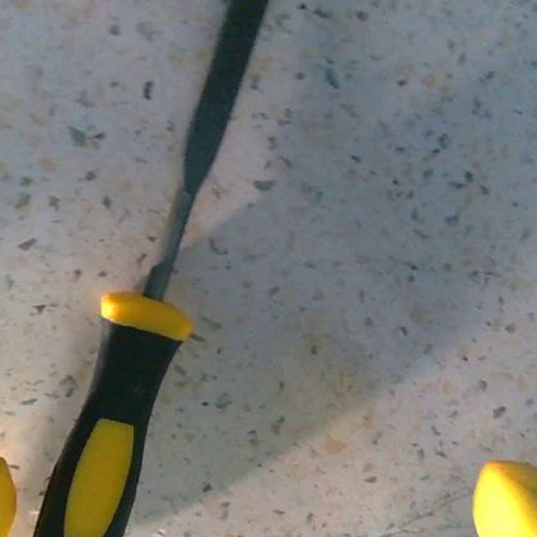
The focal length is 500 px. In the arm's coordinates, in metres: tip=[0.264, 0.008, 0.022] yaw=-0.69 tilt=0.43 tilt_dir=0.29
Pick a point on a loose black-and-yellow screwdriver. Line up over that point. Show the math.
Loose black-and-yellow screwdriver: pixel (115, 446)
Spot straight below the gripper: (226, 456)
Error right in the image ~ -0.023 m
Error up in the image ~ 0.009 m
Image right, in the arm's axes = (cos(yaw), sin(yaw)) = (cos(-0.69), sin(-0.69)) = (0.771, -0.637)
Image up, in the arm's axes = (-sin(yaw), cos(yaw)) = (0.637, 0.771)
Move = error right * image right + error up * image up = -0.023 * (0.771, -0.637) + 0.009 * (0.637, 0.771) = (-0.012, 0.022) m
Goal = tip + move = (0.264, 0.008) + (-0.012, 0.022) = (0.252, 0.030) m
Length of the move = sqrt((-0.012)**2 + 0.022**2) = 0.025 m
Lined up before moving (within 0.02 m)? 0.025 >= 0.02, so no
